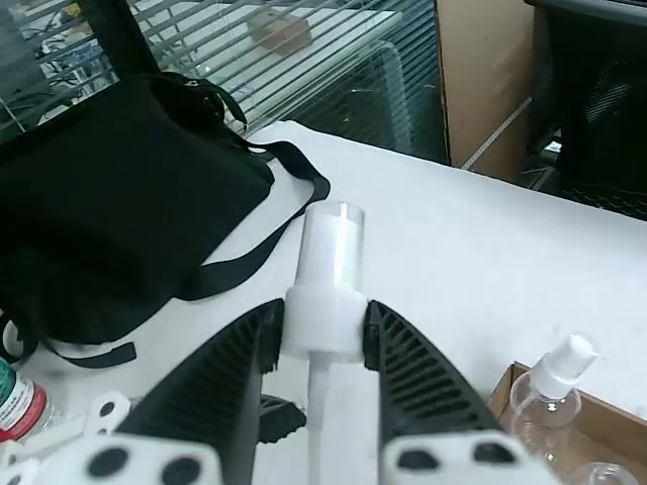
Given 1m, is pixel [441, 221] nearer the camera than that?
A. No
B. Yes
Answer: B.
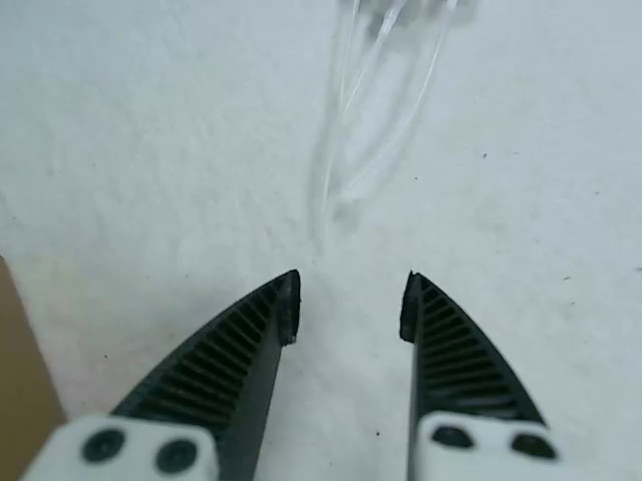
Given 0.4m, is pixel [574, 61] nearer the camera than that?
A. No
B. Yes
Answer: B.
